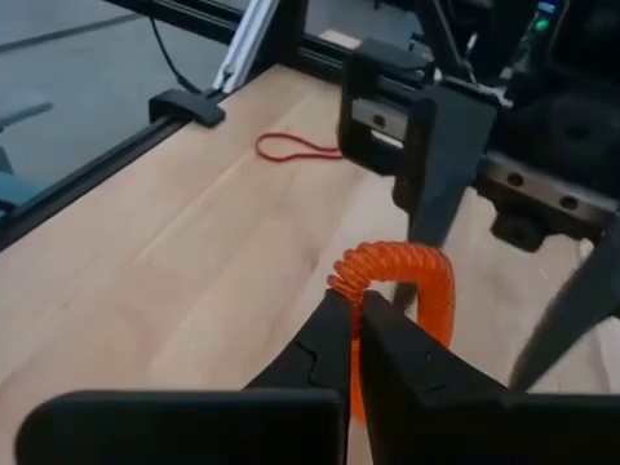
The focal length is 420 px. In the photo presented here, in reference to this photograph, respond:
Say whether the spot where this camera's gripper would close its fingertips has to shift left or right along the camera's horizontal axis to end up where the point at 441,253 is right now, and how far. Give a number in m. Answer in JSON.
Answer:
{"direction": "right", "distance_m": 0.023}

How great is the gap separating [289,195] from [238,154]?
60mm

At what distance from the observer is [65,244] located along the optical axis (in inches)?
9.11

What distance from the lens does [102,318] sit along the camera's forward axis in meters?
0.203

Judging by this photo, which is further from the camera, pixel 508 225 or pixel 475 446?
pixel 508 225

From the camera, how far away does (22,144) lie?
55.85 inches

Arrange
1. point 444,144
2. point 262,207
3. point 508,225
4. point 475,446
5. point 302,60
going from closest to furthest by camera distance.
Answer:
point 475,446, point 444,144, point 508,225, point 262,207, point 302,60

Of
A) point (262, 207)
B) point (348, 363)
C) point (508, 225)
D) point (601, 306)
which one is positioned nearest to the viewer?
point (348, 363)

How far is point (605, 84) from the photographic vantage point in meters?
0.141

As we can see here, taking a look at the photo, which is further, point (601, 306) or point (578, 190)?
point (578, 190)

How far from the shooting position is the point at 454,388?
5.8cm

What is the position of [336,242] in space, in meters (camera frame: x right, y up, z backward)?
(0.018, -0.007, -0.280)

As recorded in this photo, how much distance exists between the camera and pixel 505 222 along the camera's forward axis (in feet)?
0.583

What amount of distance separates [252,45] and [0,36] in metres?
2.192

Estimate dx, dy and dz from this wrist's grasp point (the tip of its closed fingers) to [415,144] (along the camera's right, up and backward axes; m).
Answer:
(0.028, 0.053, -0.051)

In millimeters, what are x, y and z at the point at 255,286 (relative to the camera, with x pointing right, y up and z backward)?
(-31, -30, -238)

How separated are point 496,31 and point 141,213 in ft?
2.466

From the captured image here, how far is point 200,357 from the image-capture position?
0.652 ft

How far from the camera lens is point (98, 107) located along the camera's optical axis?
65.86 inches

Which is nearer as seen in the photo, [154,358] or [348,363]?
[348,363]

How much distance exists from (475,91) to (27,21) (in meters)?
2.701

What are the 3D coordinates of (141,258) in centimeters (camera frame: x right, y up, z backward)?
(-9.4, -1.5, -23.5)

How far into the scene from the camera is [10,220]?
0.771 feet

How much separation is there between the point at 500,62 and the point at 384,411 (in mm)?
853

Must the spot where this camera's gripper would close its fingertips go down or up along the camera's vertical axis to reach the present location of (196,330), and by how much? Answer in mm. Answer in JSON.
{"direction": "down", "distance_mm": 30}

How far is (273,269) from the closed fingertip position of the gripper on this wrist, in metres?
0.146
